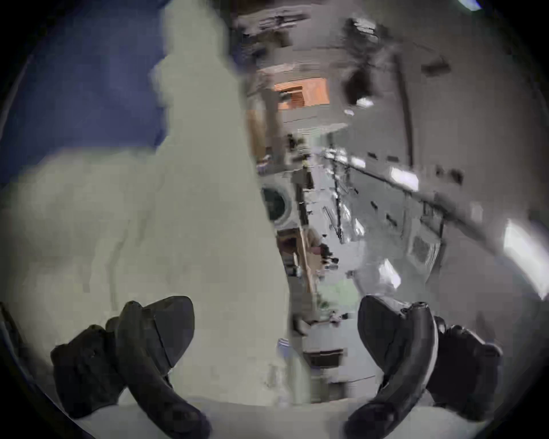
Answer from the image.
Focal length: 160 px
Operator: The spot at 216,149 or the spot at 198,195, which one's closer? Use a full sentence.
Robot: Between the spot at 198,195 and the spot at 216,149, the one closer to the camera is the spot at 198,195.
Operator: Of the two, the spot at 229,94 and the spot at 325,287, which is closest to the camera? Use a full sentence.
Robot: Between the spot at 229,94 and the spot at 325,287, the one more in the foreground is the spot at 229,94.
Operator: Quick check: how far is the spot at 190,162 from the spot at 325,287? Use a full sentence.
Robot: The distance from the spot at 190,162 to the spot at 325,287 is 5.991 m.
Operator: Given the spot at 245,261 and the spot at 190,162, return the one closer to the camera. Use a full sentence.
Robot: Between the spot at 245,261 and the spot at 190,162, the one more in the foreground is the spot at 190,162.
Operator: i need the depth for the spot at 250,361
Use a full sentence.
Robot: The spot at 250,361 is at a depth of 0.430 m.
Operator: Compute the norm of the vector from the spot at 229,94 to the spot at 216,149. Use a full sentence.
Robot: The vector from the spot at 229,94 to the spot at 216,149 has a length of 0.385 m.
